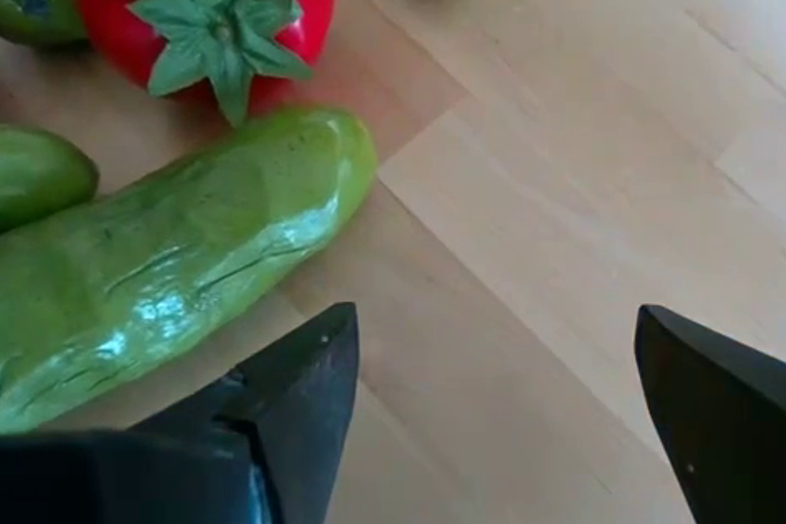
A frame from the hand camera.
Query: Sideways bump of the tomato @ x=206, y=12 with the gripper: trailing edge is right or left, camera view?
Result: right
Query: Pushing the cucumber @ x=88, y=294 over toward the tomato @ x=206, y=12: left or right, camera view?
Result: right
Query: From the camera's view, which way would the cucumber have to be slid to move it toward the gripper, left or right?
Result: right
